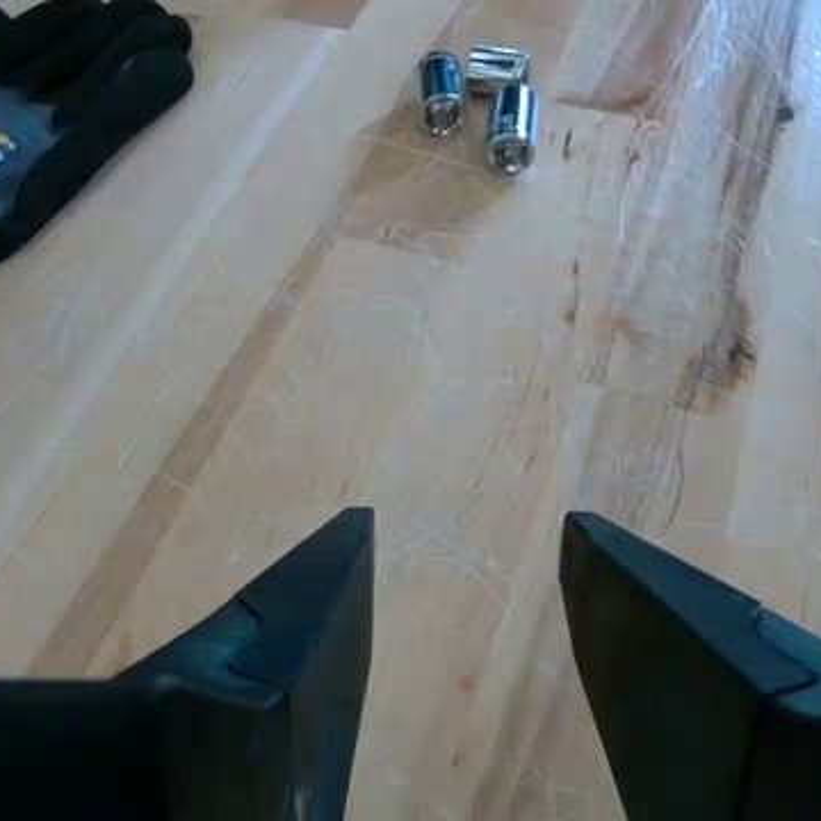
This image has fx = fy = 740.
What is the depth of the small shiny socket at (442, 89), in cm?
26.4
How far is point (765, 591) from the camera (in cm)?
17.1
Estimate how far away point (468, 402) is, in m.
0.21
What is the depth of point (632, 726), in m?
0.08
